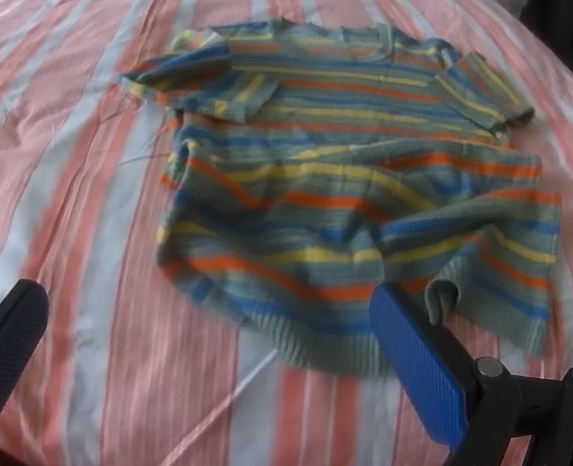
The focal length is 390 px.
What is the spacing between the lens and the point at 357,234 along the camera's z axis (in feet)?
0.879

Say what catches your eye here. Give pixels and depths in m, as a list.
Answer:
- bed [24,110]: 0.328 m
- striped shirt [342,173]: 0.283 m

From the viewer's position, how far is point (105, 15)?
463mm

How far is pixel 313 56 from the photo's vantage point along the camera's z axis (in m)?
0.433

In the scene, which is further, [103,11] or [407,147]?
[103,11]

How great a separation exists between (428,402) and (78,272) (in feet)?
0.786

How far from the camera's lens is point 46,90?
35.1cm

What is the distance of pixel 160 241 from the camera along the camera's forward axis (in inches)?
9.35

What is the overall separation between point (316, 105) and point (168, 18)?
10.90 inches

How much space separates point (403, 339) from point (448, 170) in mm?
254

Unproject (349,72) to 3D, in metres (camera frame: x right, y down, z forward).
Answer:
(0.080, -0.182, 0.418)

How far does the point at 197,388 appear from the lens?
219 millimetres

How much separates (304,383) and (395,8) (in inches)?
23.69

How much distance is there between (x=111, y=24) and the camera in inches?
17.51

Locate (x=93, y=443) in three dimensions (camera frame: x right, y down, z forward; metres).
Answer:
(-0.111, 0.139, 0.195)

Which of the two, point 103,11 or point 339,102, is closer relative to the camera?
point 339,102

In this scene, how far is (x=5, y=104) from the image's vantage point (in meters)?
0.331

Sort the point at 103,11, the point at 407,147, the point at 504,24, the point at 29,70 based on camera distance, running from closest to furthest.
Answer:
the point at 407,147
the point at 29,70
the point at 103,11
the point at 504,24
